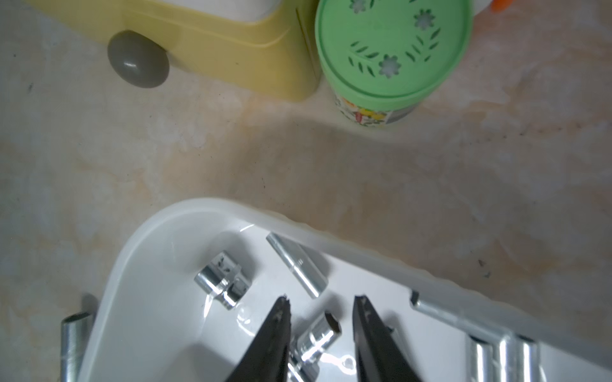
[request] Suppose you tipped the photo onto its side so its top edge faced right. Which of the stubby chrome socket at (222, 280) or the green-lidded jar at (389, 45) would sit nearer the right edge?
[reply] the green-lidded jar
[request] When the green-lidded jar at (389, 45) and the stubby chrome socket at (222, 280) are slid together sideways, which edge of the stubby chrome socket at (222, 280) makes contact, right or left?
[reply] right
